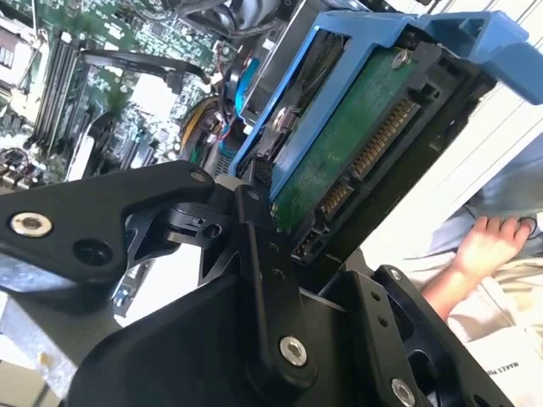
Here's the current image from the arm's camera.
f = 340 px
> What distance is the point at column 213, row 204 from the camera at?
That's 10.6 cm.
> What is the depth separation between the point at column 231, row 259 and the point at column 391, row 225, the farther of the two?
Estimated 41.9 cm.
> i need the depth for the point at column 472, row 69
The point at column 472, row 69 sits about 7.9 cm away.
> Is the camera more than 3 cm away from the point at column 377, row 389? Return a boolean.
true
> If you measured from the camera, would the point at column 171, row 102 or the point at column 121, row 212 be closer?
It's the point at column 121, row 212.
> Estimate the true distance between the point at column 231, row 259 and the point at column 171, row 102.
About 34.5 cm.
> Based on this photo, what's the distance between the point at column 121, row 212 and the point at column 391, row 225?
~48.9 cm
